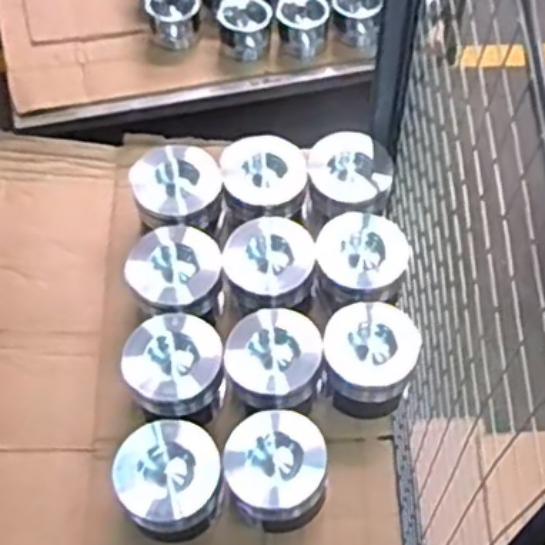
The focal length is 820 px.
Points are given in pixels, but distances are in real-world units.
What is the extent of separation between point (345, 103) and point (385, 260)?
1.069 meters

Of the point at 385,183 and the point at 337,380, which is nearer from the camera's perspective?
the point at 337,380

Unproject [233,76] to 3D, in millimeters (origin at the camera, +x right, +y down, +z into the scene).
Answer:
(-84, -439, 1904)

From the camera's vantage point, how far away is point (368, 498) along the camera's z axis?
963 mm

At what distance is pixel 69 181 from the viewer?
1204 mm

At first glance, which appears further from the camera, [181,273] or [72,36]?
[72,36]

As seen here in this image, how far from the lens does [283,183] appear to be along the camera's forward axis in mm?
1131

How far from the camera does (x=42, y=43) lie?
6.433 ft

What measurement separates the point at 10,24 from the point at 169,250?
3.923 ft

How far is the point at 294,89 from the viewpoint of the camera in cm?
196.2

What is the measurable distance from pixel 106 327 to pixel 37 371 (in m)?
0.102

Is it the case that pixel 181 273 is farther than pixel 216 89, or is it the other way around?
pixel 216 89

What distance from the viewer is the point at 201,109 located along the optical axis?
1.886 metres

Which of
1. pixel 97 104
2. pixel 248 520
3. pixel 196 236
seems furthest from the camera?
pixel 97 104

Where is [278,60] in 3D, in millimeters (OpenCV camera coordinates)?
(19, -483, 1929)

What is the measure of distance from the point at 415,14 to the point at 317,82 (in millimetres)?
1031

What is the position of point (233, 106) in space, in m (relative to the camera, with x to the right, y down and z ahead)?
(-0.085, -0.377, 1.923)

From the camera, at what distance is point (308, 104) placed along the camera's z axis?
201.4 cm

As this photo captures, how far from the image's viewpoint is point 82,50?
1.948 meters

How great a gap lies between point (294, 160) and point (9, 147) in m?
0.407

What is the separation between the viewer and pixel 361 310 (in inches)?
39.33

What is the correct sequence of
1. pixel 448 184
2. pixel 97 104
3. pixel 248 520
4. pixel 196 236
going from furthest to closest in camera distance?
pixel 97 104
pixel 196 236
pixel 448 184
pixel 248 520

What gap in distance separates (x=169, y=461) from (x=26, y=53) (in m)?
1.323
